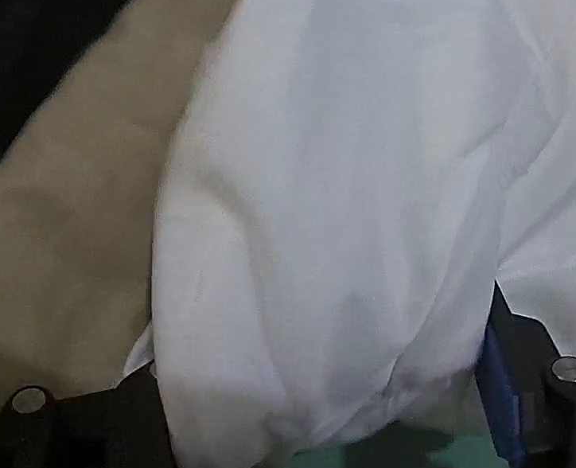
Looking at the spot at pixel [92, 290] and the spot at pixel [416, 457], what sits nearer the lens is the spot at pixel [92, 290].
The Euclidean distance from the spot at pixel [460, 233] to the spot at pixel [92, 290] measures 8.1 cm.
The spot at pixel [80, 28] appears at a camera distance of 11.5 cm.
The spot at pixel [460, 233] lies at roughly 9.6 cm from the camera.
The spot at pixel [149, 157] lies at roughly 12.0 cm from the camera.
